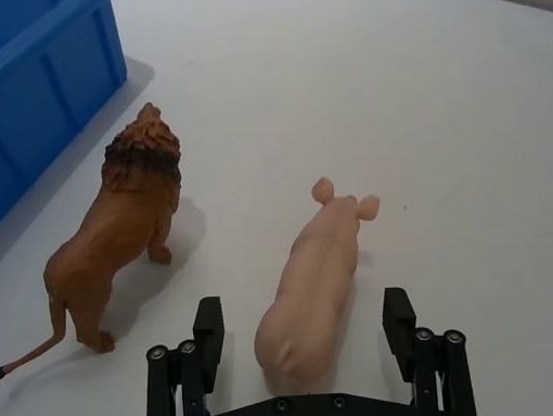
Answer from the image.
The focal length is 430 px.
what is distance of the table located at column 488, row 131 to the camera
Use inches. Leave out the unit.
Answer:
11.4
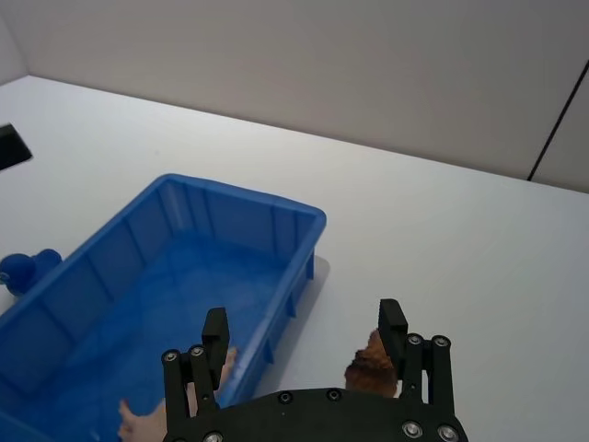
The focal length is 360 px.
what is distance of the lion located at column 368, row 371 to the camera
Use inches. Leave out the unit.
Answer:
8.8
